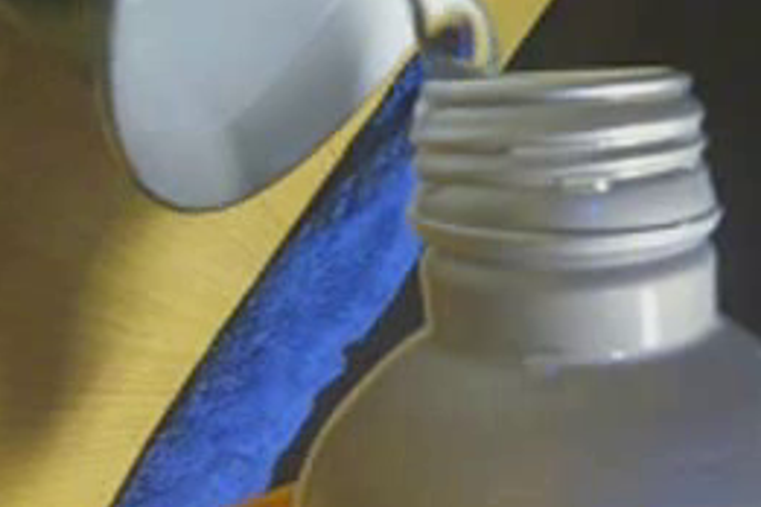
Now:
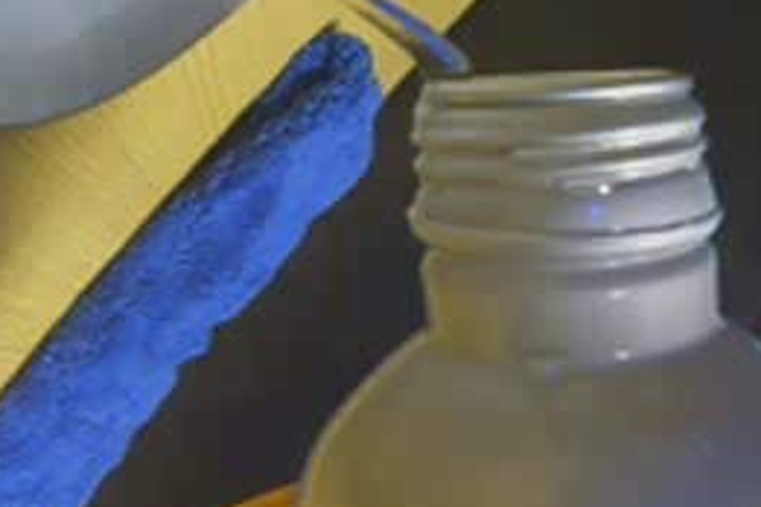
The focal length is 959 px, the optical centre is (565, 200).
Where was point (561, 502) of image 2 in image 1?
moved
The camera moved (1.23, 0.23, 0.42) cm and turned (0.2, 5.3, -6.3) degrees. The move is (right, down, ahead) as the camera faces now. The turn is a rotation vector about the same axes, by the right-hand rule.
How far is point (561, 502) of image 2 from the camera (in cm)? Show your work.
Match in image 1: it moved, so can't triangulate
Depth by eye ≈ 8.8 cm
